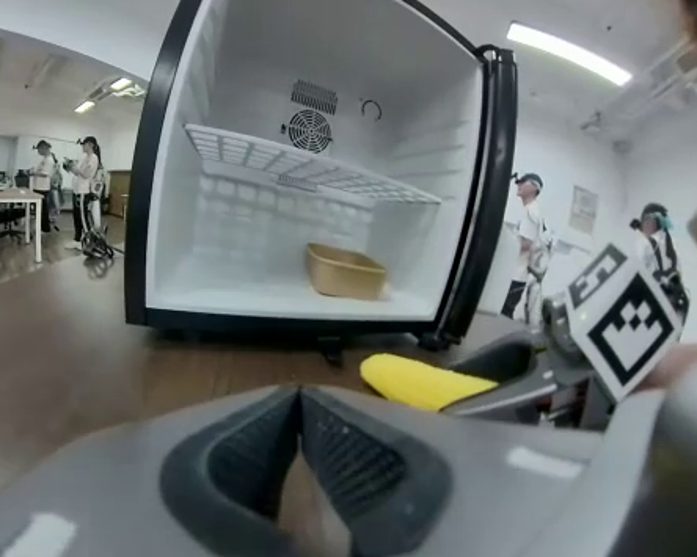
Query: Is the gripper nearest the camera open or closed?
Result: Closed, or nearly so
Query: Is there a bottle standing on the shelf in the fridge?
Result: No
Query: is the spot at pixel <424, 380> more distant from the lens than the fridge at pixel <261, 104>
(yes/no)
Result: No.
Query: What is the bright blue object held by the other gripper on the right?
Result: The object at the other gripper on the right is yellow, not blue.
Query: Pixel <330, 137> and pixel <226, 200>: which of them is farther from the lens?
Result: Pixel <330, 137>.
